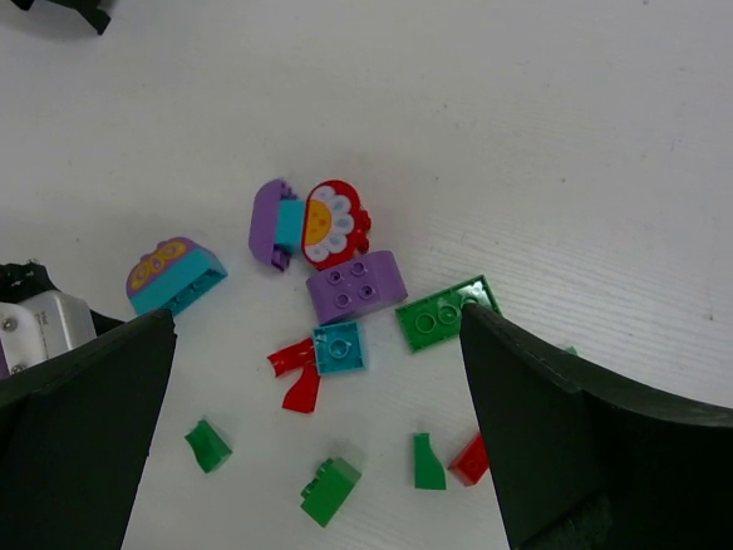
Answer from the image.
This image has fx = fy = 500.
Operator: To line up sideways with the purple brick at 363,285, should the gripper move to the left or to the right?
Robot: right
Operator: Should the robot shift its gripper right or left to make more space between the gripper and the green brick at 429,320?
Robot: left
Operator: Is 7 cm forward too far, in the sense that the gripper's fingertips would go past the green brick at 429,320?
Robot: no
